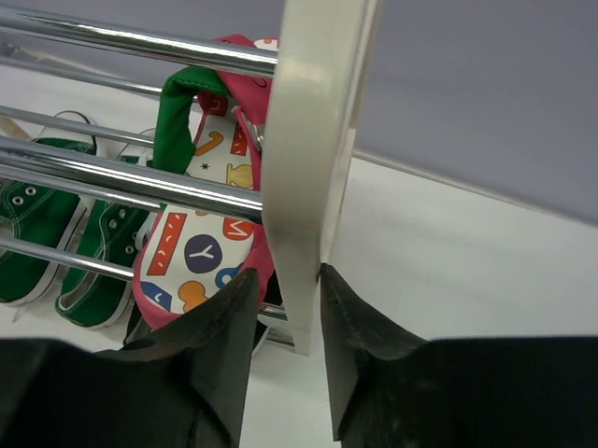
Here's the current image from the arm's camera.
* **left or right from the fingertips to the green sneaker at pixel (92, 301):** left
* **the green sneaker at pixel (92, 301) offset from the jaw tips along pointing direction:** 3.9 inches
